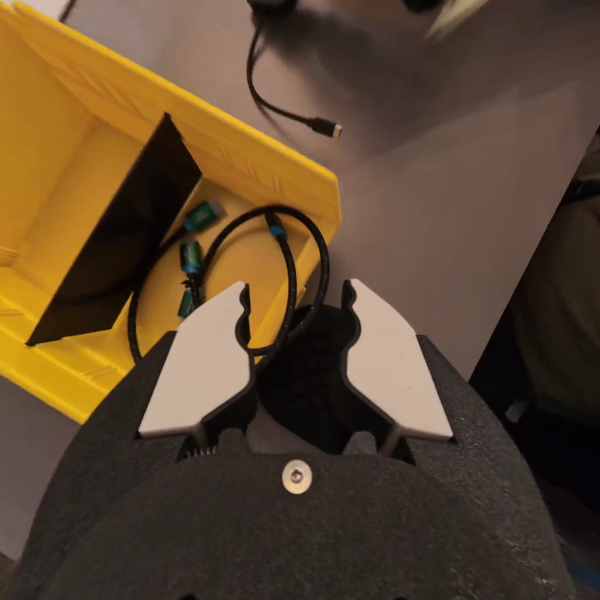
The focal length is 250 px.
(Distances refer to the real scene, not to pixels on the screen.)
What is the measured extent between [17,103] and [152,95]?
0.140 metres

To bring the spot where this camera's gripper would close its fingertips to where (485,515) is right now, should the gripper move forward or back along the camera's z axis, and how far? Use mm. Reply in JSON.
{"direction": "back", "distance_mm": 96}

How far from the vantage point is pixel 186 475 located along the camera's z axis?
49mm

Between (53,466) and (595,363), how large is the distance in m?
0.596

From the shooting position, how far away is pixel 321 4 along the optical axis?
0.870ft

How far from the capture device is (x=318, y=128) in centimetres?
24.4

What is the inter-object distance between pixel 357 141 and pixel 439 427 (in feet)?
0.918

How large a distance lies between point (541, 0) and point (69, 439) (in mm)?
663

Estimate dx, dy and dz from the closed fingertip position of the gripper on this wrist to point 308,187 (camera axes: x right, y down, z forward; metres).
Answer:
(0.007, -0.071, 0.035)

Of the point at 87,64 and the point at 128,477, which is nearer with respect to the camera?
the point at 128,477

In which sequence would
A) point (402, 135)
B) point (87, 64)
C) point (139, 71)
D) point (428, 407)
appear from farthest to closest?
point (402, 135), point (87, 64), point (139, 71), point (428, 407)

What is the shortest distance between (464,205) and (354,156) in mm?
122

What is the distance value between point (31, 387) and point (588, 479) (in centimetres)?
64.8

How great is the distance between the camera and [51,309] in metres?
0.182

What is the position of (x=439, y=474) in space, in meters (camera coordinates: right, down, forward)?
(0.030, 0.037, 0.054)

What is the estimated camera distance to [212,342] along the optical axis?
0.086 m

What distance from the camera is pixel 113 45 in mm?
269

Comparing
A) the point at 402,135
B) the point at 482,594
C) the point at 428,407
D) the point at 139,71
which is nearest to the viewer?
the point at 482,594

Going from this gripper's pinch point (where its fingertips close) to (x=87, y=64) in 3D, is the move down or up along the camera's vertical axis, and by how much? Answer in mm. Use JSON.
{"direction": "up", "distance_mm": 163}

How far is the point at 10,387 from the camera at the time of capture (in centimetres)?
26.1

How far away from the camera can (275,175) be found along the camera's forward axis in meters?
0.186

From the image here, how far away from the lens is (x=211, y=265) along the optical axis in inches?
10.17

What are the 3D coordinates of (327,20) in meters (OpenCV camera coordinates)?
(0.029, -0.294, 0.265)

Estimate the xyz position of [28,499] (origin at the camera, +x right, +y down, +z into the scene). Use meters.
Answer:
(-0.278, 0.204, 0.258)

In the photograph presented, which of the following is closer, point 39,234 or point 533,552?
point 533,552

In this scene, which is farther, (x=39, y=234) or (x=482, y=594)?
(x=39, y=234)

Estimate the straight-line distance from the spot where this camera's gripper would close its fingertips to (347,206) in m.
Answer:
0.153
